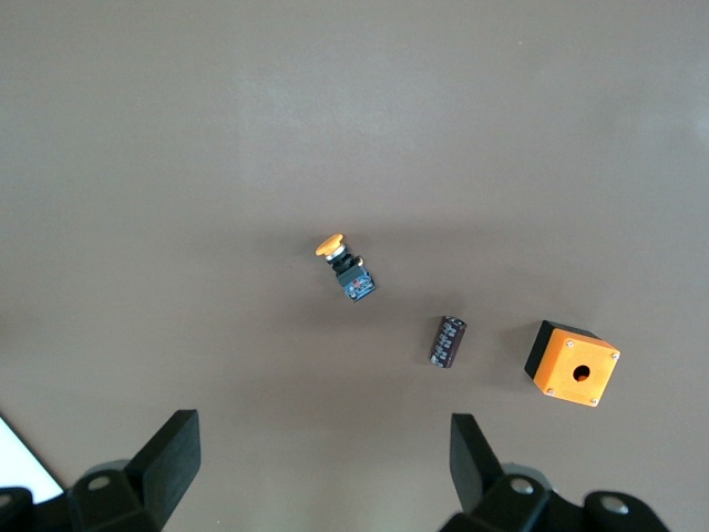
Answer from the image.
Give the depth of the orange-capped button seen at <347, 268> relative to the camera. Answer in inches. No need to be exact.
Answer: 21 inches
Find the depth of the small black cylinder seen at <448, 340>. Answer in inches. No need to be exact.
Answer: 21 inches
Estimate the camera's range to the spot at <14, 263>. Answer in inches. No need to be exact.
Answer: 21 inches
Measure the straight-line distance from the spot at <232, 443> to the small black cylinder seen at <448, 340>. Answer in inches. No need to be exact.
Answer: 13 inches
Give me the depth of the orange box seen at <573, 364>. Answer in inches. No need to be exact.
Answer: 20 inches
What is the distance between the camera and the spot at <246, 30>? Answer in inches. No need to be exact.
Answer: 19 inches
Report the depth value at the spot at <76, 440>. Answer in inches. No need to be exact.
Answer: 23 inches
